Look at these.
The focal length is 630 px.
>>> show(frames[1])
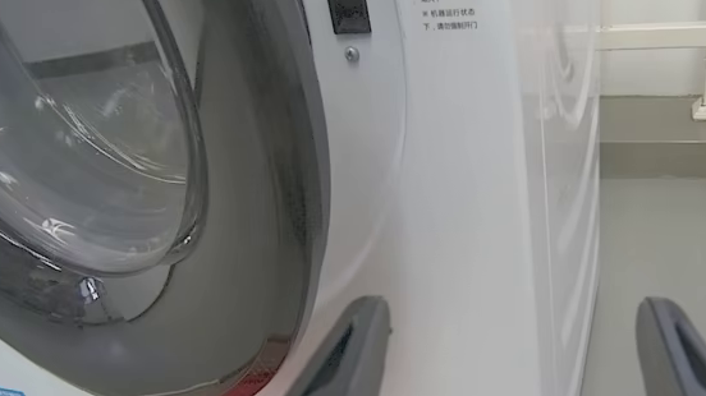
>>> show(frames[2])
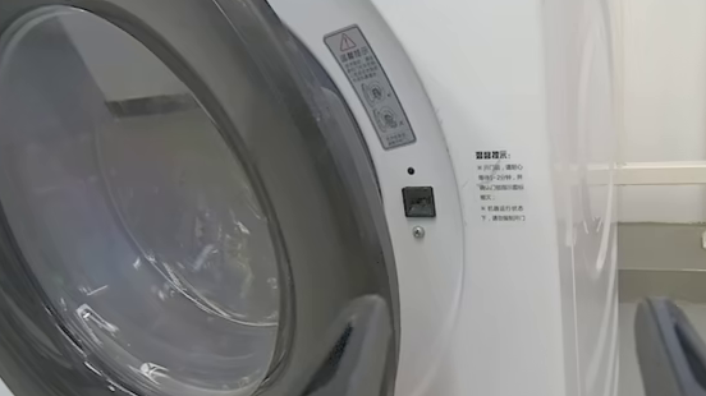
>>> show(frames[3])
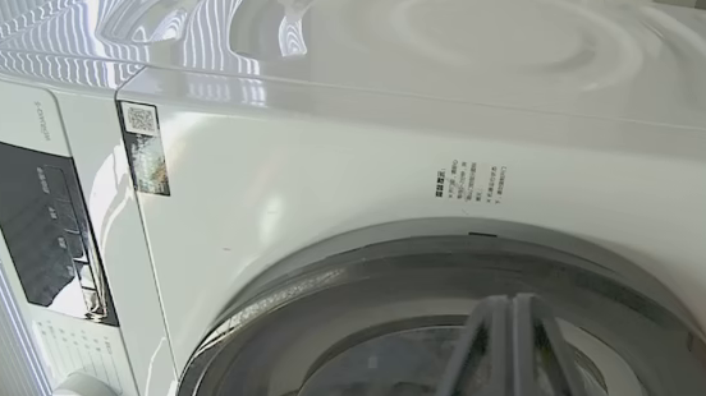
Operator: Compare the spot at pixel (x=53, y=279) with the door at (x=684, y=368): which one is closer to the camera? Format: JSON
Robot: {"estimate": "door at (x=684, y=368)"}
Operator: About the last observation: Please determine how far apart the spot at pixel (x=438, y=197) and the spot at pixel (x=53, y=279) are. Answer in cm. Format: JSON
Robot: {"estimate_cm": 31.3}
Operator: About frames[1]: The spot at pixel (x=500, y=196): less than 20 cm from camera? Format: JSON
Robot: {"estimate": false}
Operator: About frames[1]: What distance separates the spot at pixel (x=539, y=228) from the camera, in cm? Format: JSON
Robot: {"estimate_cm": 38.5}
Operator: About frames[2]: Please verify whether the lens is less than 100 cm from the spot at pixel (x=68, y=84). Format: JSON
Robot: {"estimate": true}
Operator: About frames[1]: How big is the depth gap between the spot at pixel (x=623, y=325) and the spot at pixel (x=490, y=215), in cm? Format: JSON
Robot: {"estimate_cm": 39.7}
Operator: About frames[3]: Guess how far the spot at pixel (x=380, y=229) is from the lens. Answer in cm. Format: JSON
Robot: {"estimate_cm": 45.2}
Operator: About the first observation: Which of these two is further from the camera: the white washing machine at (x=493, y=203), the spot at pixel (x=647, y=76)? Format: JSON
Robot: {"estimate": "spot at pixel (x=647, y=76)"}
